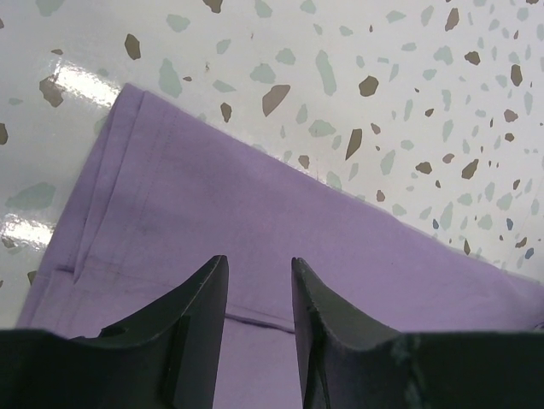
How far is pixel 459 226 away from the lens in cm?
32.2

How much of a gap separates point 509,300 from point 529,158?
0.510 ft

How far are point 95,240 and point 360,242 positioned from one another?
0.199 meters

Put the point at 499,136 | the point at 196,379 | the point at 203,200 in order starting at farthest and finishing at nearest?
the point at 499,136, the point at 203,200, the point at 196,379

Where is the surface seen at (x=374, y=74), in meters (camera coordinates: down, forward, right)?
(-0.102, 0.259, 0.080)

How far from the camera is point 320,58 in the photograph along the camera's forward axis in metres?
0.240

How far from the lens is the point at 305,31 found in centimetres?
23.3

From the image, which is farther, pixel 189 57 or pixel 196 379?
pixel 189 57

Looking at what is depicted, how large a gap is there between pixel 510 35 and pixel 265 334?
0.348m

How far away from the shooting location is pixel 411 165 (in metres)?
0.287

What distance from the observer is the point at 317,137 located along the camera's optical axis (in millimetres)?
250

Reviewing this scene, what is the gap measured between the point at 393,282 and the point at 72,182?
0.868ft

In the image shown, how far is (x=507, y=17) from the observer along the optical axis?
29.9 cm

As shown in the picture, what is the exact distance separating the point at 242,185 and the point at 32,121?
126mm

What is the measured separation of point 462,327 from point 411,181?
0.180m

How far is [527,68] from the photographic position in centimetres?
32.0

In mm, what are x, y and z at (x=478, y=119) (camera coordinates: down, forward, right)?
(-80, 307, 194)

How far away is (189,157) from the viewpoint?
21.7 centimetres

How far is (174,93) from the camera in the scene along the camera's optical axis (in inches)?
8.24

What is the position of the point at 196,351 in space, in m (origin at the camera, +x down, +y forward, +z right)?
(0.037, 0.084, -0.019)

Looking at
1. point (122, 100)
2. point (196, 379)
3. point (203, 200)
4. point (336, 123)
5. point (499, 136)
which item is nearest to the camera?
point (196, 379)

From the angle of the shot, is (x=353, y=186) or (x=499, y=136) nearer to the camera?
(x=353, y=186)

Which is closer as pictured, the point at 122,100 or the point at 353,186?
the point at 122,100
